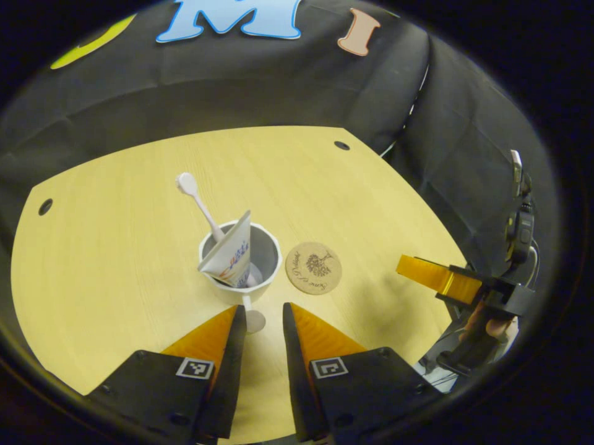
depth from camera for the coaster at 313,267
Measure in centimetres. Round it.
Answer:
About 27 cm
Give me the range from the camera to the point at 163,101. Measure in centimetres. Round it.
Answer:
About 33 cm
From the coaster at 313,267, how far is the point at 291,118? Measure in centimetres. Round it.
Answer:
About 59 cm
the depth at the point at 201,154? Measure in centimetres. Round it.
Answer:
About 38 cm
